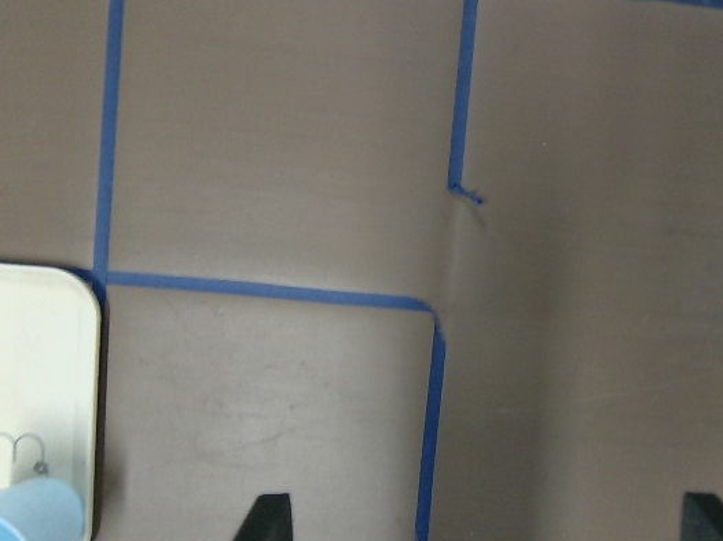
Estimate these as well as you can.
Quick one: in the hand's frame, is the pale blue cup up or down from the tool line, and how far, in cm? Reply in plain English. Shift 11.8 centimeters down to line up.
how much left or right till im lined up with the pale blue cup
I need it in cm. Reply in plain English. Something like 27.2 centimeters left.
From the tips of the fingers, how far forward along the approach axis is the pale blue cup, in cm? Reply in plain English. Roughly 23.3 centimeters.
